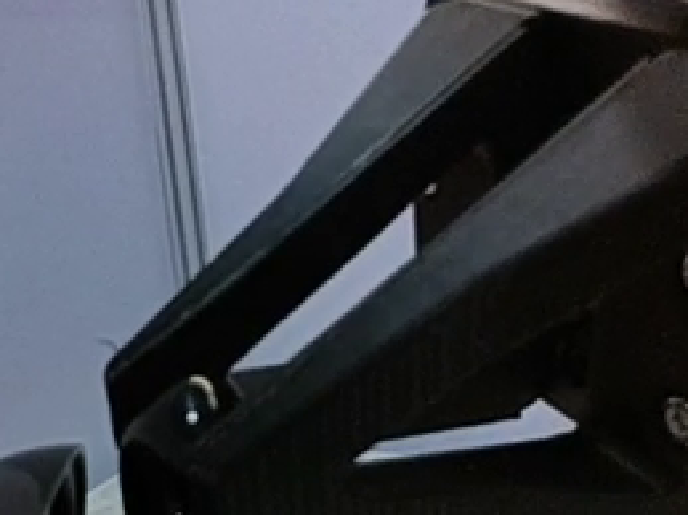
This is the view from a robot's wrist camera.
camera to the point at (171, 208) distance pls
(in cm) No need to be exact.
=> Around 103 cm.
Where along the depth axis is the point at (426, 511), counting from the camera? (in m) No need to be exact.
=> Around 0.10 m.
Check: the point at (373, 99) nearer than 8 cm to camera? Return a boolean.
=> False
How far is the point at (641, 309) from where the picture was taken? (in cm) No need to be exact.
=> Around 11 cm.
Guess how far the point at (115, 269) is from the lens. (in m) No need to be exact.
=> Around 0.93 m.
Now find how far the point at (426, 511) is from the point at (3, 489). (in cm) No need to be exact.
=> Around 5 cm.
